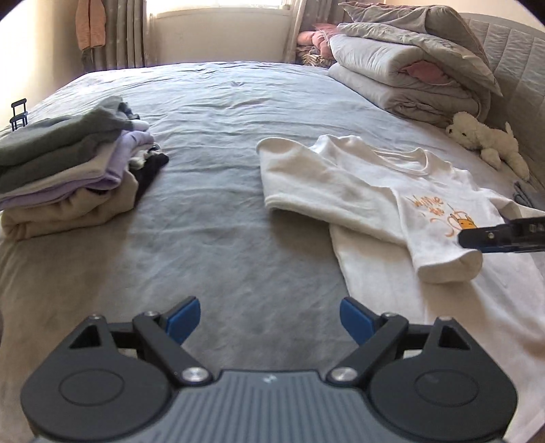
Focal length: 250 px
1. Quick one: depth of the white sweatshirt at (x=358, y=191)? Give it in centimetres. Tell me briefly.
I'd estimate 27.3 cm.
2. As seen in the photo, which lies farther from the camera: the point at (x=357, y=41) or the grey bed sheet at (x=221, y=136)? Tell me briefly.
I'd go with the point at (x=357, y=41).
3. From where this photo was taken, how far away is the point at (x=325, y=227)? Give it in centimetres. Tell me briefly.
Estimated at 24.8 cm.
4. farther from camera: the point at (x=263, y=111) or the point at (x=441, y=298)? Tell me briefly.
The point at (x=263, y=111) is further.
